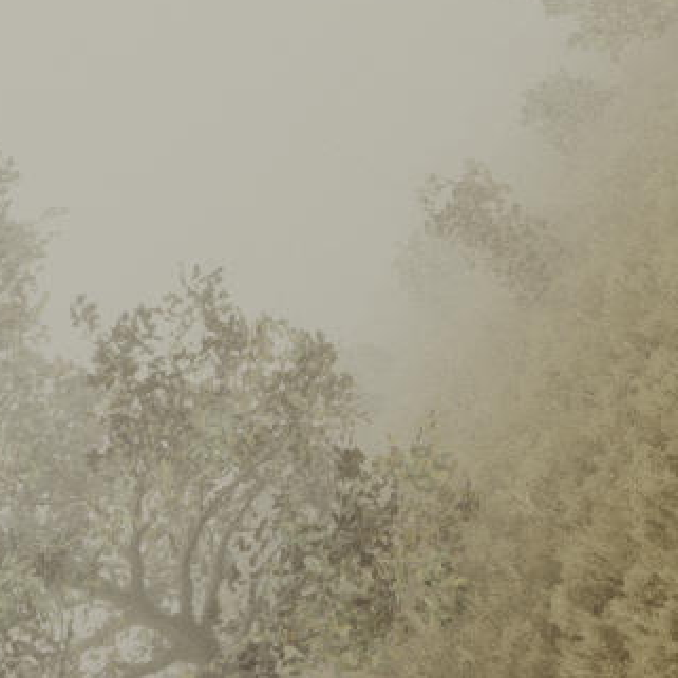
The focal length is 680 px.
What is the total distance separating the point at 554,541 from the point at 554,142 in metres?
12.2

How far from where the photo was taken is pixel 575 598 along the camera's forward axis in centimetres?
705

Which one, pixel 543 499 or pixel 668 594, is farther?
pixel 543 499

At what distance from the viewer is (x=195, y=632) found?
9736 millimetres

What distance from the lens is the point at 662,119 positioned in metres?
11.0

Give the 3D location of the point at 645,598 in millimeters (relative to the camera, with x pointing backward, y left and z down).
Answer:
(-5621, -2552, 2113)

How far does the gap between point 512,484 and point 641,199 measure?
16.1 ft

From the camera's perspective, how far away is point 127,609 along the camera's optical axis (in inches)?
383

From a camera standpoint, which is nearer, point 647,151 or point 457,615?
point 457,615

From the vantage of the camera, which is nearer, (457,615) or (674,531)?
(674,531)

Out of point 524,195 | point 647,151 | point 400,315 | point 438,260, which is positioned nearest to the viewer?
point 647,151

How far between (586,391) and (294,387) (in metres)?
3.98

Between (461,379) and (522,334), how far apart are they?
9.63ft

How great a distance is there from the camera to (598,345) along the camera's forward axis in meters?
8.57

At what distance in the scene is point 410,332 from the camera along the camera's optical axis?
2736 cm

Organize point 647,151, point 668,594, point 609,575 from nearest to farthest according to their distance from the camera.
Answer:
point 668,594 → point 609,575 → point 647,151

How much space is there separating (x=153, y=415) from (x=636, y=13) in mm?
10843

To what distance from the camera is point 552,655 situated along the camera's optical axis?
6.70 metres

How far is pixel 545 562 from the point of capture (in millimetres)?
7399

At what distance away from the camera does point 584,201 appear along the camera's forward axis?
1330 cm

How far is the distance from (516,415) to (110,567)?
7342 mm
